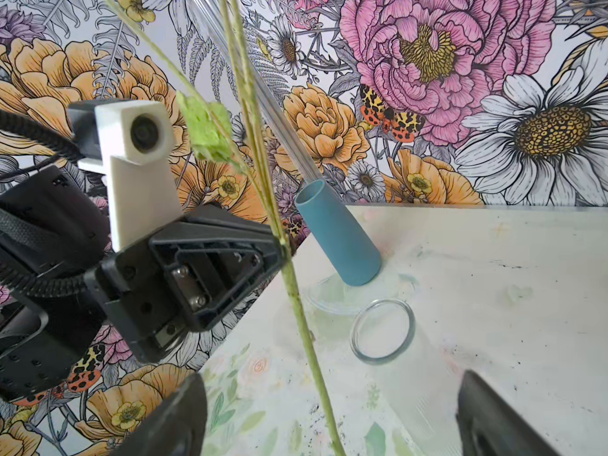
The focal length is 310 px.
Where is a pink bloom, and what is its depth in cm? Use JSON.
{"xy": [447, 24], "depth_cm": 46.8}
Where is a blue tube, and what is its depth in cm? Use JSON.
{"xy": [350, 250], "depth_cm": 60.0}
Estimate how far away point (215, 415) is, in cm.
59.6
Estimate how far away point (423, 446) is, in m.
0.373
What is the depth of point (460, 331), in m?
0.461
